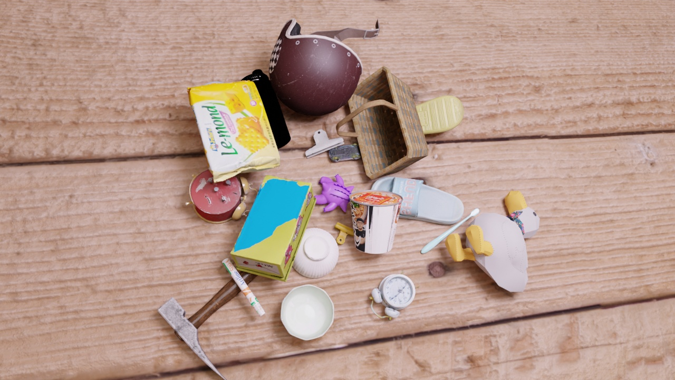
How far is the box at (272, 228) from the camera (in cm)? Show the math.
Opposite edges: (290, 179), (255, 274)
True size across the line of sight ≈ 22.4 cm
Size in pixels = √((290 - 255)² + (274 - 179)²) = 101 px
Focal length ≈ 480 px
Depth = focal length · true size / size in pixels = 480 · 22.4 / 101 = 106.5 cm
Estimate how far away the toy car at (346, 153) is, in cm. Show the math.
Opposite edges: (328, 155), (359, 151)
True size across the line of sight ≈ 8.1 cm
Size in pixels = √((359 - 328)² + (155 - 151)²) = 31 px
Depth = focal length · true size / size in pixels = 480 · 8.1 / 31 = 125.4 cm
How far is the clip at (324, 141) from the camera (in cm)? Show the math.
Opposite edges: (304, 154), (343, 139)
True size across the line of sight ≈ 10.5 cm
Size in pixels = √((343 - 304)² + (154 - 139)²) = 42 px
Depth = focal length · true size / size in pixels = 480 · 10.5 / 42 = 120.0 cm
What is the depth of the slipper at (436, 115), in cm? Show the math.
Opposite edges: (419, 121), (463, 107)
True size across the line of sight ≈ 12.2 cm
Size in pixels = √((463 - 419)² + (121 - 107)²) = 46 px
Depth = focal length · true size / size in pixels = 480 · 12.2 / 46 = 127.3 cm
